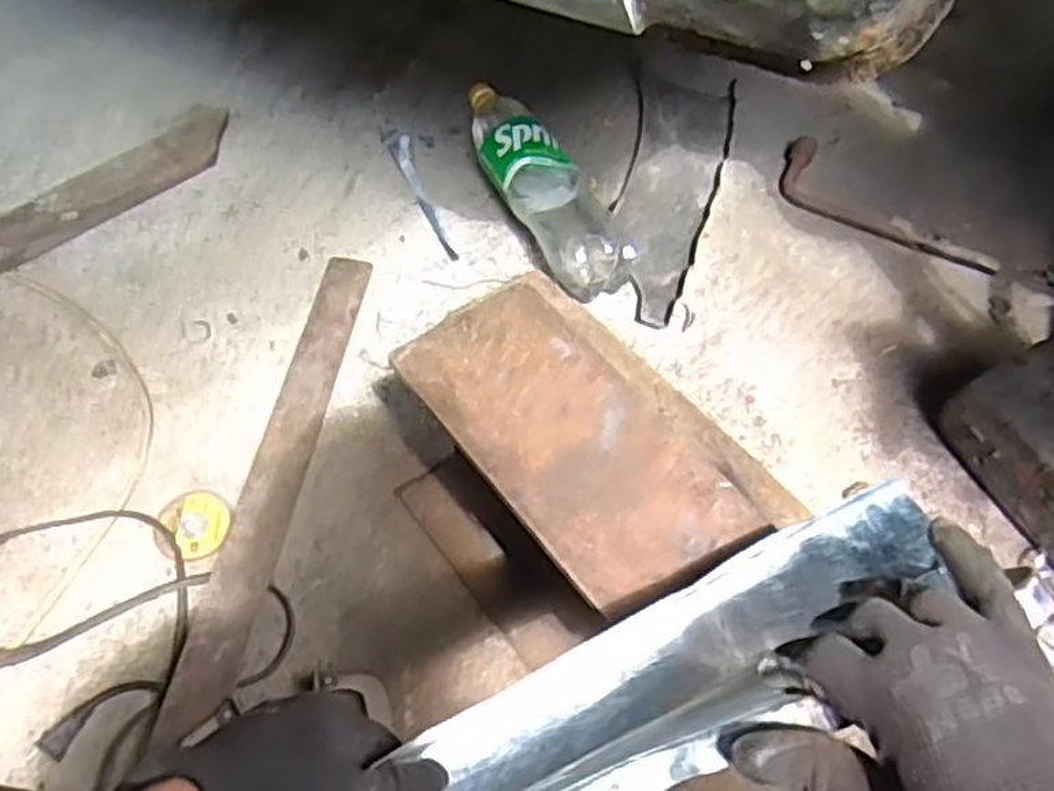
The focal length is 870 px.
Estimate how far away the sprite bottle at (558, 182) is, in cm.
98.5
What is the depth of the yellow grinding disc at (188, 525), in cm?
79.1
